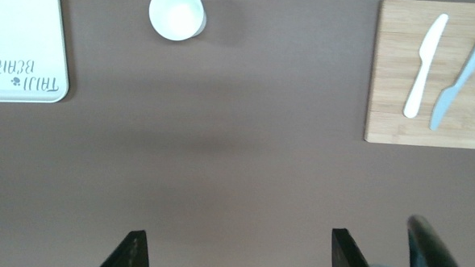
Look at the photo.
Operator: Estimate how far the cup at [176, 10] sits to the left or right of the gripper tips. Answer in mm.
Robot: It comes to 118 mm left.
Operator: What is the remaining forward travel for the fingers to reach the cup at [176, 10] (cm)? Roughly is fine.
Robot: Something like 35 cm.
